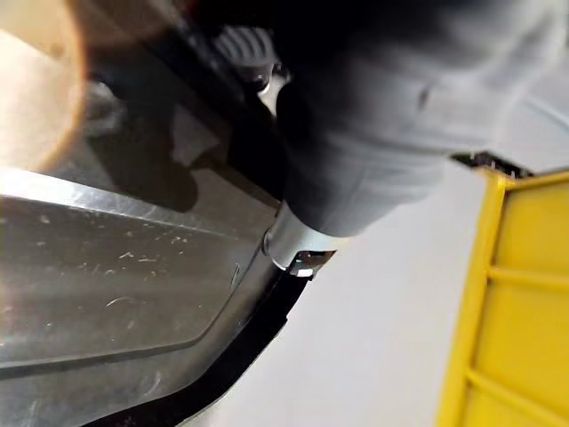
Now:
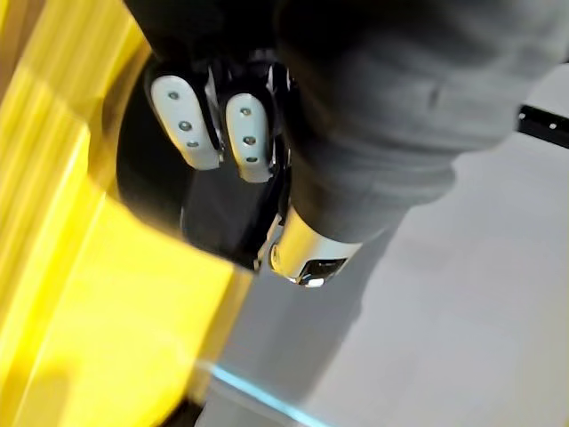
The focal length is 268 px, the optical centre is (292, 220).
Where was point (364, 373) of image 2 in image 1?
[254, 393]
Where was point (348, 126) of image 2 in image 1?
on the gripper
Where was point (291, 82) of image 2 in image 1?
moved
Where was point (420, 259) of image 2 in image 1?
hidden
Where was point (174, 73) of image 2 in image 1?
moved
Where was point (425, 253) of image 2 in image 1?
hidden
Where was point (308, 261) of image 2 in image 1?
on the gripper
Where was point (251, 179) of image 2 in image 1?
moved
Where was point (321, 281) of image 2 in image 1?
on the gripper
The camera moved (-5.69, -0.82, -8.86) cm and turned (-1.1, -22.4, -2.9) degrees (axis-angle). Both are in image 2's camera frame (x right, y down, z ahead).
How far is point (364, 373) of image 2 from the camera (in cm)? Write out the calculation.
Same point in image 1: (254, 393)
Lens distortion: small
With the camera's turn undone = (254, 393) rotated by (1.1, 22.4, 2.9) degrees = (351, 389)
Shift in y = 389 - 373 = 16 px
Pixels from centre = 389 - 220 = 169 px
Depth = (focal length · move down - pixels from centre · move ahead) / shift = (268 · (-0.82) - 169 · (-8.86)) / 16 = (-219.76 - (-1497.34)) / 16 = 1277.58 / 16 = 79.8 cm
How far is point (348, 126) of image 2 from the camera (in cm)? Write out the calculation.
Same point in image 1: it moves with the camera, so can't triangulate
Depth ≈ 6.0 cm
